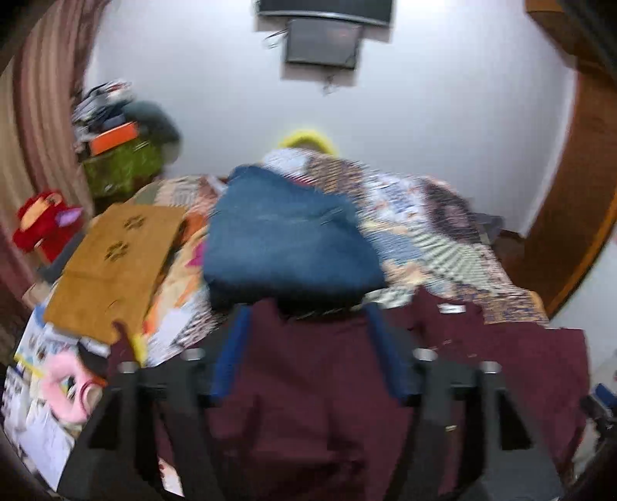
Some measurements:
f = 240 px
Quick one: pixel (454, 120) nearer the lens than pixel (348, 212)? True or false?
False
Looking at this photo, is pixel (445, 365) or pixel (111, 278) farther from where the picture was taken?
Pixel (111, 278)
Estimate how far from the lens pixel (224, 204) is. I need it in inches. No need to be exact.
12 in
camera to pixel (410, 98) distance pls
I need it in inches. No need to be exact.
43 in
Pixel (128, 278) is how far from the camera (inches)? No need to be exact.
17 in
